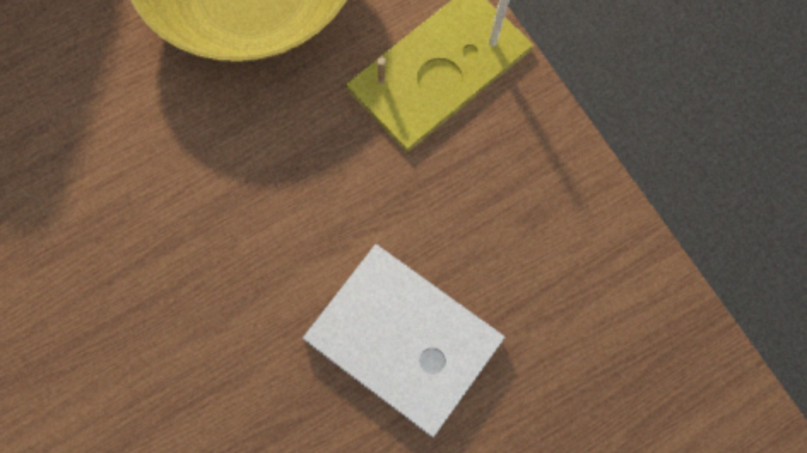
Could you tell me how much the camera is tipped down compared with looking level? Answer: roughly 72 deg
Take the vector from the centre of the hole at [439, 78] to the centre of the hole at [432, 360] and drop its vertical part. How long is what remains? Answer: roughly 8.6 in
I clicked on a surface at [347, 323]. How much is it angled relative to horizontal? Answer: roughly 0 deg
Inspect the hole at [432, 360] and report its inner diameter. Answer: roughly 0.7 in
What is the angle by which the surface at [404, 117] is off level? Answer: roughly 0 deg
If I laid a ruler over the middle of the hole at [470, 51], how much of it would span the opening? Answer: roughly 0.5 in
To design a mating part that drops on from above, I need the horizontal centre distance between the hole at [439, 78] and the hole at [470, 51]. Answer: roughly 1.3 in
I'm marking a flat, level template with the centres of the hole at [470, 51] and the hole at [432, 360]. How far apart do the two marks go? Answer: roughly 9.6 in
